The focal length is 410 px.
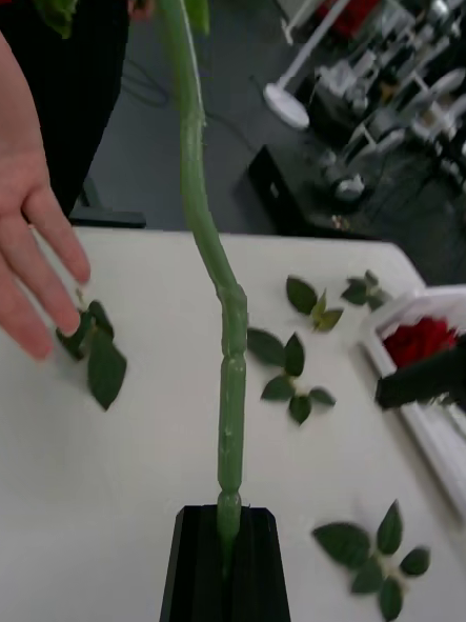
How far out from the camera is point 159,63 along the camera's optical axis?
2.606m

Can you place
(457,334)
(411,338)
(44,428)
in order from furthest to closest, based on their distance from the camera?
(457,334), (411,338), (44,428)

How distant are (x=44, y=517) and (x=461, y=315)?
778mm

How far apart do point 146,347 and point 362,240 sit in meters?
2.304

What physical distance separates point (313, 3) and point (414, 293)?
18.658ft

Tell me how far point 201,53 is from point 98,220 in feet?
7.443

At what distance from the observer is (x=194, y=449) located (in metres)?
0.408

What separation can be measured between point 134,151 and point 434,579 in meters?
1.954

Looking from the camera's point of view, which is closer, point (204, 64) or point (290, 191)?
point (290, 191)

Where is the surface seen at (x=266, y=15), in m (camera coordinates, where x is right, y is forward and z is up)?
(0.404, 4.919, 3.556)

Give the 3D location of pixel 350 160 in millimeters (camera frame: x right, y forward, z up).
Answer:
(658, 2309, 843)

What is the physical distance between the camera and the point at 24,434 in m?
0.327

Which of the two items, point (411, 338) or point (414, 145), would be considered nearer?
point (411, 338)

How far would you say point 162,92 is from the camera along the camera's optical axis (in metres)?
2.423

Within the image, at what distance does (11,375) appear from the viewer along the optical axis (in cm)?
34.5

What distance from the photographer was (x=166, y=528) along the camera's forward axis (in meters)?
0.352

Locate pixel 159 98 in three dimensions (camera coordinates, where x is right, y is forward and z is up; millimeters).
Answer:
(-425, 2368, 1230)

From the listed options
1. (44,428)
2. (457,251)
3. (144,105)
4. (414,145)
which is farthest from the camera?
(414,145)

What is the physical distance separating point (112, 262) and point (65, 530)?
0.914ft

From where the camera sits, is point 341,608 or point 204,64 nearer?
point 341,608

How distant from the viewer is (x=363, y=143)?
225.6 cm

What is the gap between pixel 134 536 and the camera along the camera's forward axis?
1.095ft

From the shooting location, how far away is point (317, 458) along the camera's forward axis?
497 mm
